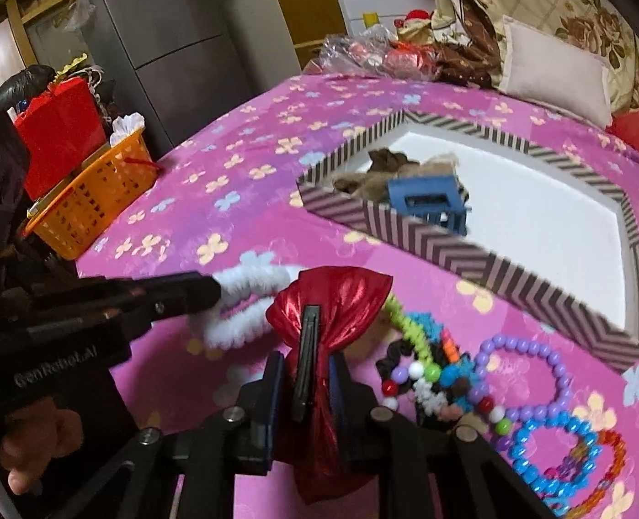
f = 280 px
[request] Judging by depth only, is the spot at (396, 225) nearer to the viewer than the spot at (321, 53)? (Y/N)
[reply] Y.
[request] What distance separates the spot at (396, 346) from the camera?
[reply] 0.150 m.
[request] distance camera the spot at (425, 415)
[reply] 0.121 m.
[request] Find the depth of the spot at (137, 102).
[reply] 0.933 m.
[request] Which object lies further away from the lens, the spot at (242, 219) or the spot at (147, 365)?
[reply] The spot at (242, 219).
